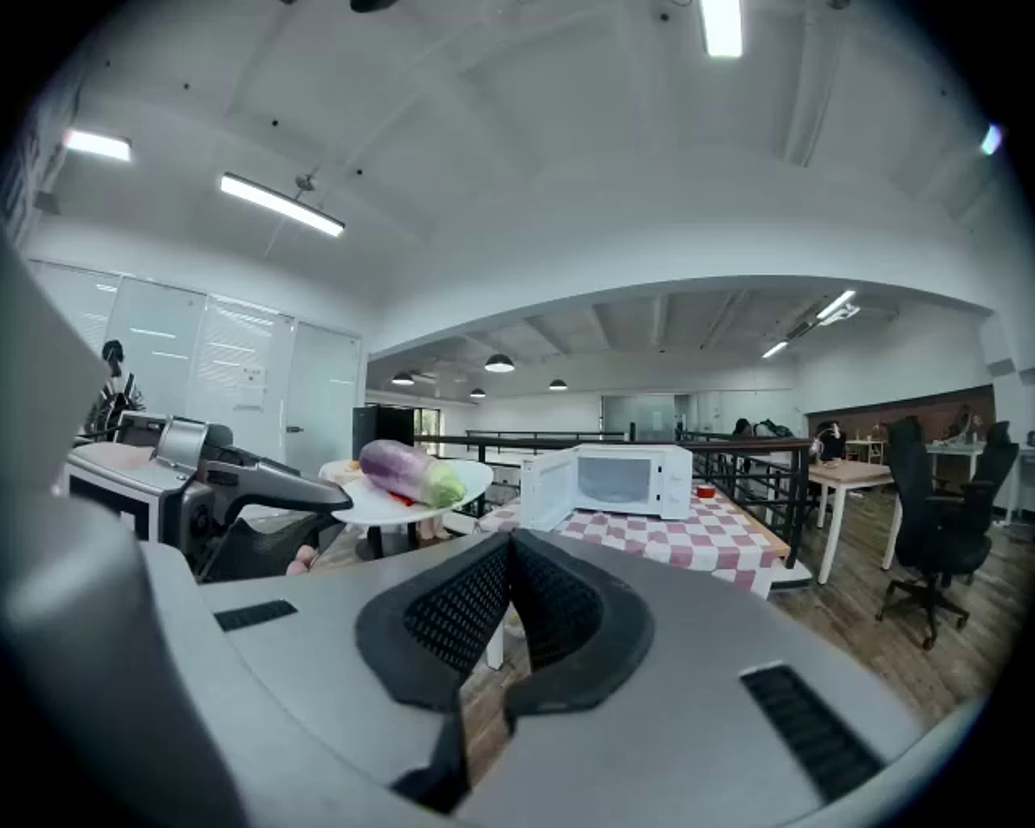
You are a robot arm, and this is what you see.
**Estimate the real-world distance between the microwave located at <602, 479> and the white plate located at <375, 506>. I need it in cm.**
approx 94.2 cm

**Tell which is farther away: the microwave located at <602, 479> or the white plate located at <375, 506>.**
The microwave is more distant.

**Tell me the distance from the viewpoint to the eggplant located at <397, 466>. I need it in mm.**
It's roughly 200 mm from the lens.

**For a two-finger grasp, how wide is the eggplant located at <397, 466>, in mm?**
It's about 41 mm across.

